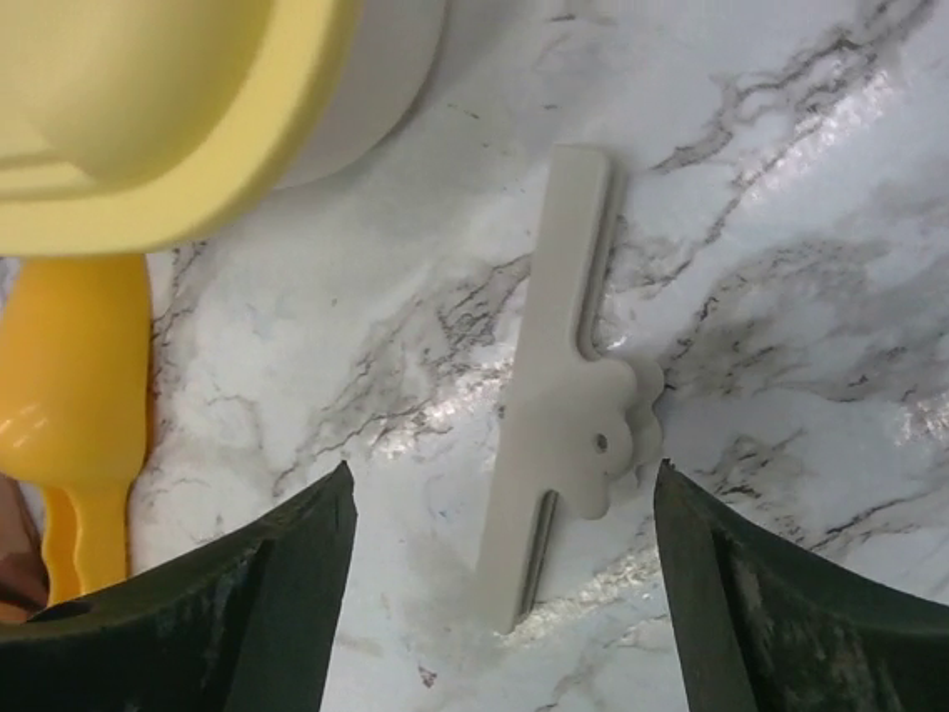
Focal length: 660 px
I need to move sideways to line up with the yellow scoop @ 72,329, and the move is 157 mm left.
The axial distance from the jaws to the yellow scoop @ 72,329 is 90 mm.
